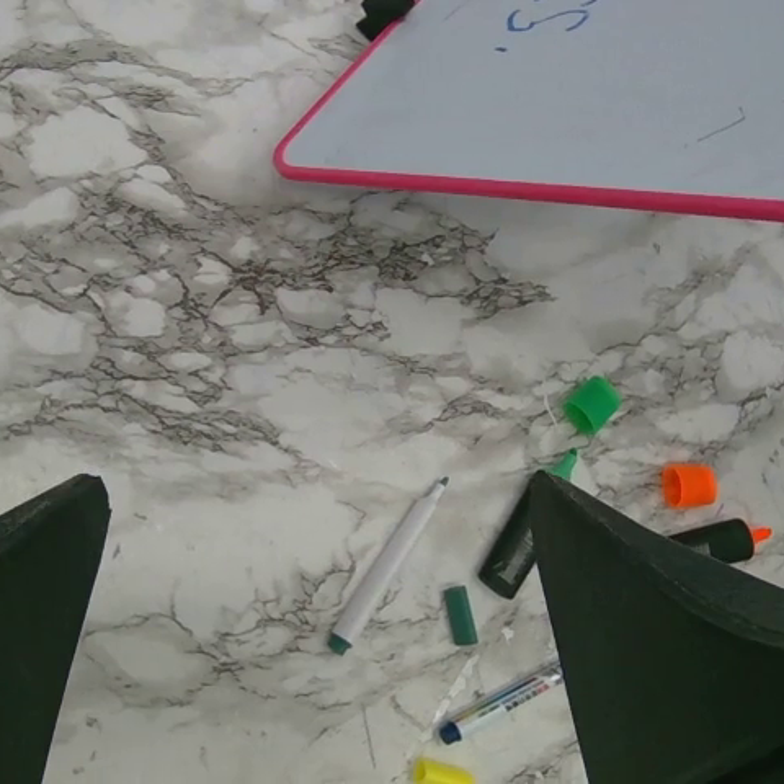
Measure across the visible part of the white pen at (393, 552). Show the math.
Physical size ≈ 11.0 cm
Opposite edges: (333, 651), (439, 479)
Size in pixels = √((439 − 333)² + (651 − 479)²) = 202 px
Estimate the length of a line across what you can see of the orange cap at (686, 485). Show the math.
Physical size ≈ 3.3 cm
Opposite edges: (663, 485), (716, 485)
Size in pixels = 716 − 663 = 53 px
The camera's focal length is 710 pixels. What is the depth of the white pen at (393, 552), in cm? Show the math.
Depth = focal length × physical size / size in pixels = 710 × 11.0 / 202 = 38.7 cm
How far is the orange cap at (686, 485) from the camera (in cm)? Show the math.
Depth = focal length × physical size / size in pixels = 710 × 3.3 / 53 = 44.2 cm
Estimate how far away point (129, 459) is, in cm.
34.5
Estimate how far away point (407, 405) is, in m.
0.404
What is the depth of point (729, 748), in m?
0.073
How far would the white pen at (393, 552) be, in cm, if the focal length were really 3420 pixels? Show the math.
Depth = focal length × physical size / size in pixels = 3420 × 11.0 / 202 = 186.2 cm
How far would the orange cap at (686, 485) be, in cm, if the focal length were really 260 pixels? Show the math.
Depth = focal length × physical size / size in pixels = 260 × 3.3 / 53 = 16.2 cm
